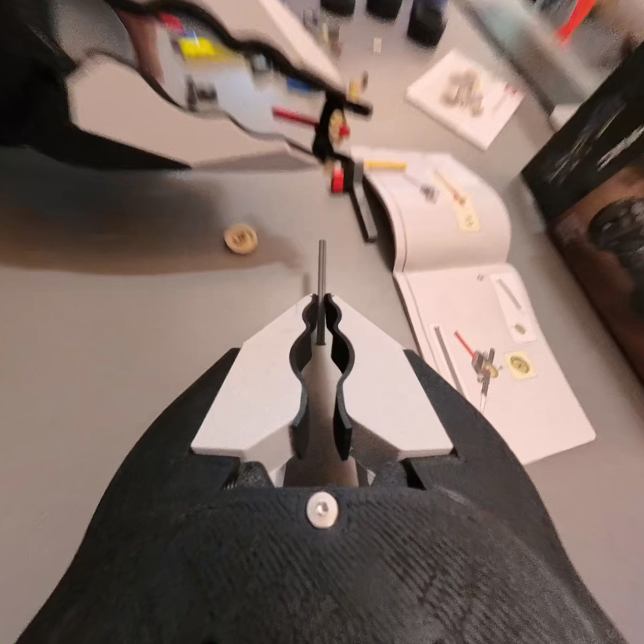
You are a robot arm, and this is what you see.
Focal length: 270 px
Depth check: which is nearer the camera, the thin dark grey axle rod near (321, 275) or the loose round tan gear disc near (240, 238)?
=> the thin dark grey axle rod
